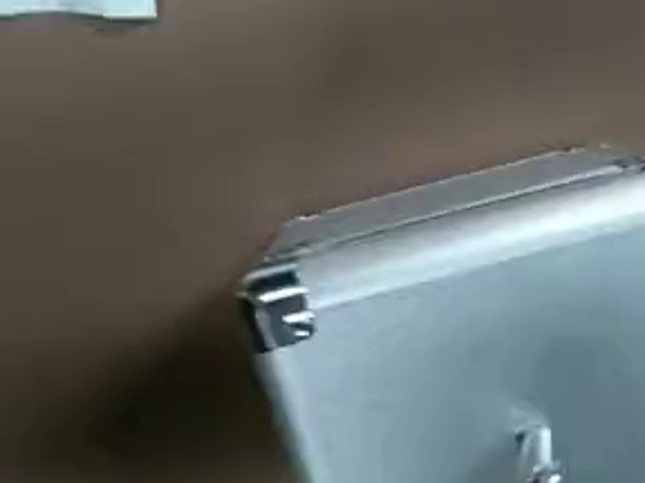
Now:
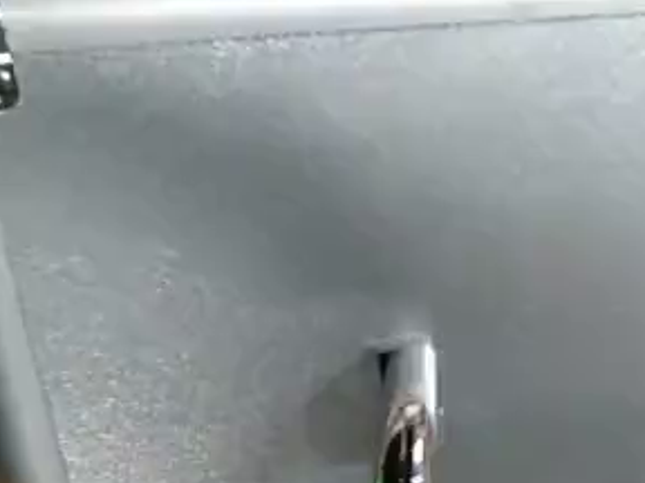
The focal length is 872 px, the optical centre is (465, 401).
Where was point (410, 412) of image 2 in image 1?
[537, 471]
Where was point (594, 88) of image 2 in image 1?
[621, 271]
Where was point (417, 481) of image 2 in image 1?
out of view
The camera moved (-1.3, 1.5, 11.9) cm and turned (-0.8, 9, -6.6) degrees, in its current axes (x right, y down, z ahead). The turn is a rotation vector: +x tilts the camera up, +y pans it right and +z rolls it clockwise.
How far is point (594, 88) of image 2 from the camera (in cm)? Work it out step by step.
Same point in image 1: (621, 271)
Lens distortion: small
Corrected for the turn = (621, 271) rotated by (0.8, -9, 6.6) degrees = (497, 272)
Disparity in y = 272 - 88 = 184 px
Pixels from centre = 272 - 401 = -129 px
Depth = (focal length * move down - pixels from centre * move ahead) / disparity = (872 * 1.5 - (-129) * 11.9) / 184 = (1308 - (-1535.1)) / 184 = 2843.1 / 184 = 15.5 cm
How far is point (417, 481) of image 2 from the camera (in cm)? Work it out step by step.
Same point in image 1: out of view, so can't triangulate
Depth by eye: about 14.3 cm
